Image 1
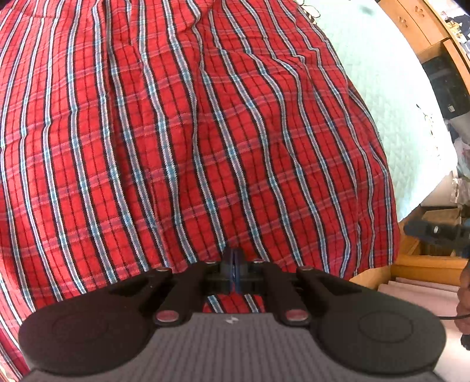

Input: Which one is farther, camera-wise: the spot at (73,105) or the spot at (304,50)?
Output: That's the spot at (304,50).
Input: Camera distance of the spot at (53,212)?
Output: Its depth is about 0.104 m.
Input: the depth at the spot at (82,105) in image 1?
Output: Roughly 0.114 m from the viewpoint.
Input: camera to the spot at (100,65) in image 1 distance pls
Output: Depth: 0.118 m.
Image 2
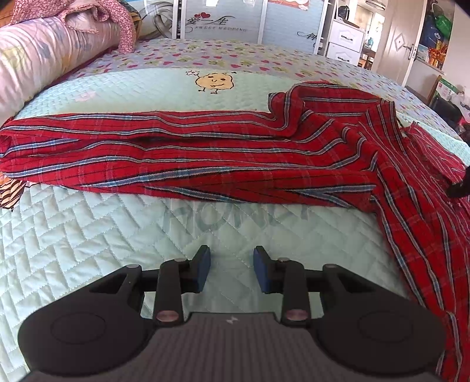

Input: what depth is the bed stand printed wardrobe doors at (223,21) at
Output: 1.366 m from the camera.
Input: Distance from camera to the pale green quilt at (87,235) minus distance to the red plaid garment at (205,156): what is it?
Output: Around -0.046 m, I think.
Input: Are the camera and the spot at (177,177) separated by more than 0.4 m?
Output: No
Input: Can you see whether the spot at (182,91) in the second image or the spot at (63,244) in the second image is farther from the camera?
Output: The spot at (182,91) in the second image lies farther out.
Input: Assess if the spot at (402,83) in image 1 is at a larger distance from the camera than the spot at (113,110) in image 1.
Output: Yes
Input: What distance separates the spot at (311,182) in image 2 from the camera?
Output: Somewhere near 0.167 m.
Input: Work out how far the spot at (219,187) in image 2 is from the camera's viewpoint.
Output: 0.170 m.
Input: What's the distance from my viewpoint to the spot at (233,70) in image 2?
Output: I'd say 0.462 m.
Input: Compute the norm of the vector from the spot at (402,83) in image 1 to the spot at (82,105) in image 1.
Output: That's roughly 0.473 m.
